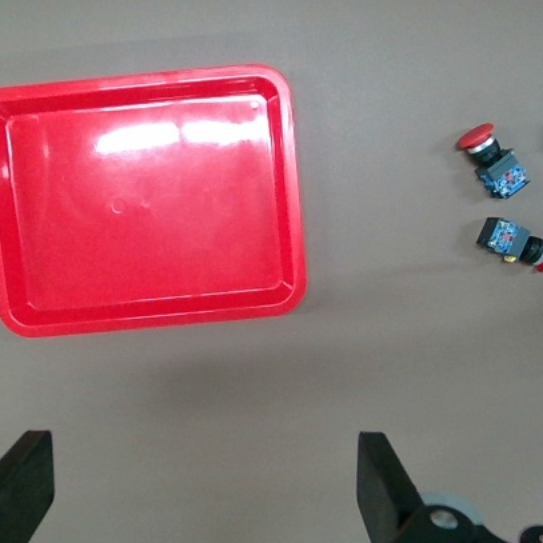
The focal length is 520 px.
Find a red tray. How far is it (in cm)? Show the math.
Pixel: (142, 195)
Edge pixels: (128, 77), (150, 325)
Size in the image = sqrt((150 - 128)**2 + (325 - 77)**2) = 249 px
True size ~ 25.9 cm
Depth = focal length * true size / size in the image = 520 * 25.9 / 249 = 54.1 cm
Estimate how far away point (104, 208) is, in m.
0.569
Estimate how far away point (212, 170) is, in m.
0.566
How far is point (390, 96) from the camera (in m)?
0.562
